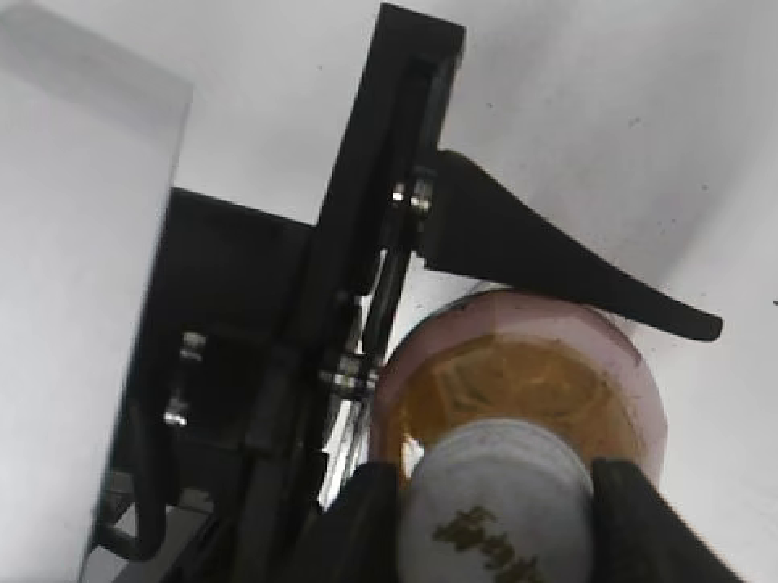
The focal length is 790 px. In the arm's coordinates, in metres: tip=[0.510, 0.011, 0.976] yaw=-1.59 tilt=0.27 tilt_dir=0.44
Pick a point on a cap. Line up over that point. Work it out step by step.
Cap: pixel (490, 530)
Where the gripper would land: (498, 522)
Offset right in the image ≈ 0.000 m
Offset up in the image ≈ 0.003 m
Image right, in the arm's axes = (cos(yaw), sin(yaw)) = (cos(-1.59), sin(-1.59)) = (-0.019, -1.000)
Image up, in the arm's axes = (-sin(yaw), cos(yaw)) = (1.000, -0.019)
Move = offset right × image right + offset up × image up = 0.000 × (-0.019, -1.000) + 0.003 × (1.000, -0.019) = (0.003, 0.000) m
Goal = tip + move = (0.510, 0.011) + (0.003, 0.000) = (0.513, 0.011) m
Length of the move = √(0.003² + 0.000²) = 0.003 m
Lined up to begin with (within 0.02 m)? 0.003 < 0.02, so yes
